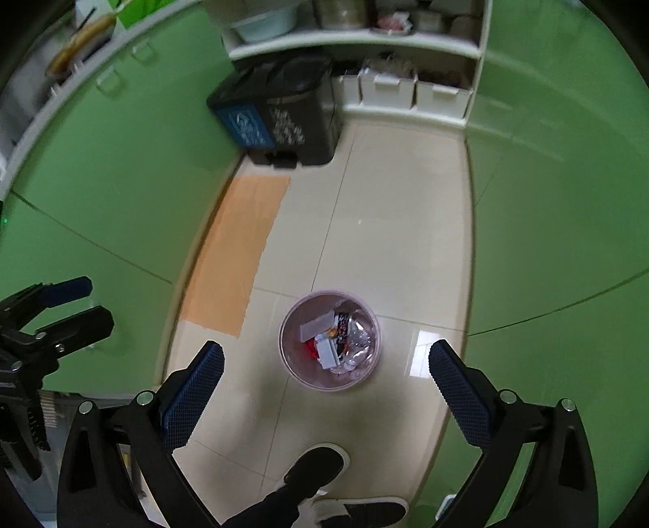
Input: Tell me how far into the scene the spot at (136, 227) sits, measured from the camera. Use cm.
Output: 55.0 cm
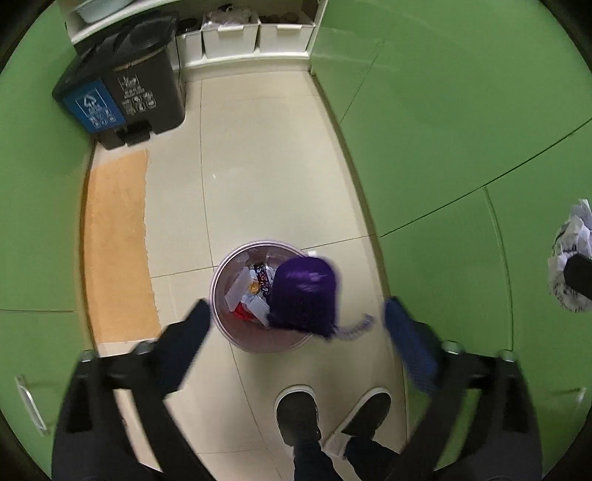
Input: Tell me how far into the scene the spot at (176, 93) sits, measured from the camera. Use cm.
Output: 53.4 cm
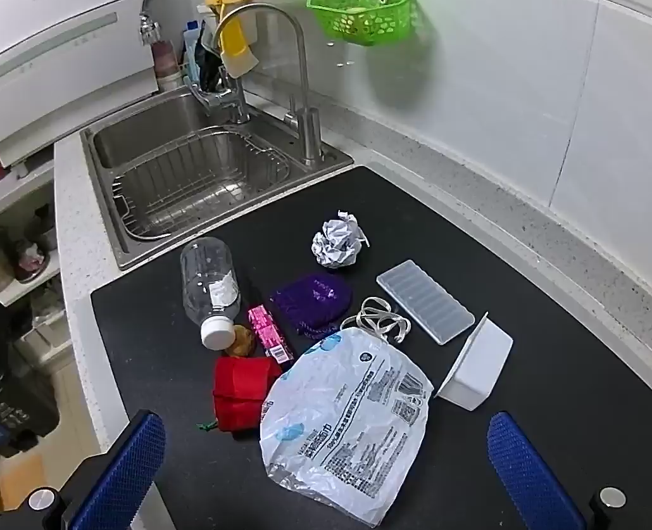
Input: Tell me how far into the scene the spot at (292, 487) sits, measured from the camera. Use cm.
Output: 23.8 cm
